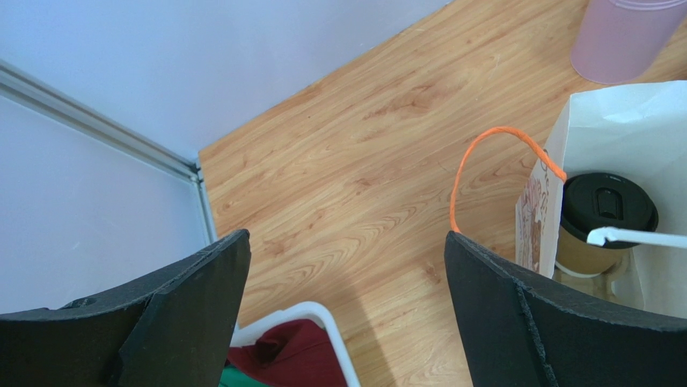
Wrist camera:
the round black lid left-right offset relative to the gripper: right 10.0 inches
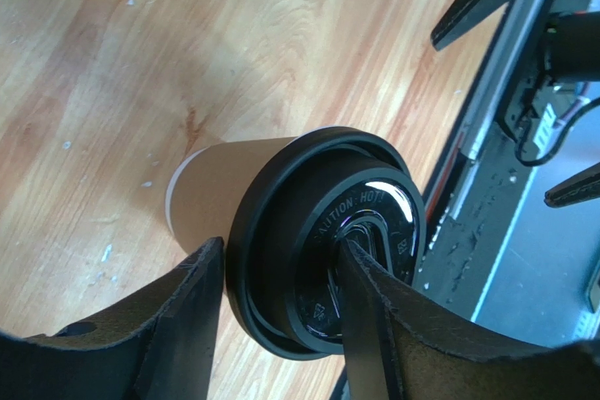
the black lid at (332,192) left-right offset relative to the gripper: right 0.6 inches
